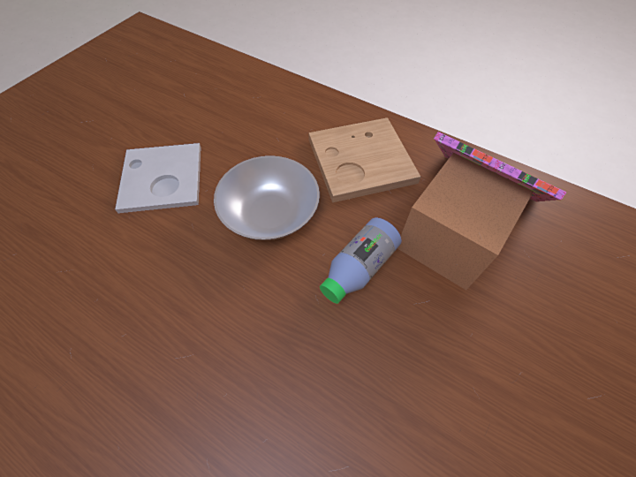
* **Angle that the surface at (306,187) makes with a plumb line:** 35°
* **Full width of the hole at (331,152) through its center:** 2 centimeters
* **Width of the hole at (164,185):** 4 centimeters
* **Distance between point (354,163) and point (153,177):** 31 centimeters
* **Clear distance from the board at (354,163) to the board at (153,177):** 18 centimeters
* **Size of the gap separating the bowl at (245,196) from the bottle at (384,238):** 6 centimeters
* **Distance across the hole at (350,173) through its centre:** 4 centimeters
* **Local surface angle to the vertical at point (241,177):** 32°
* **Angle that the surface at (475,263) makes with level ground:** 90°
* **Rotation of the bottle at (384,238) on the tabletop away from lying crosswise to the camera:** 49°
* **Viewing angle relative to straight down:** 31°
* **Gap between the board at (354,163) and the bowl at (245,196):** 3 centimeters
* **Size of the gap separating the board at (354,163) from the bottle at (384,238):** 6 centimeters
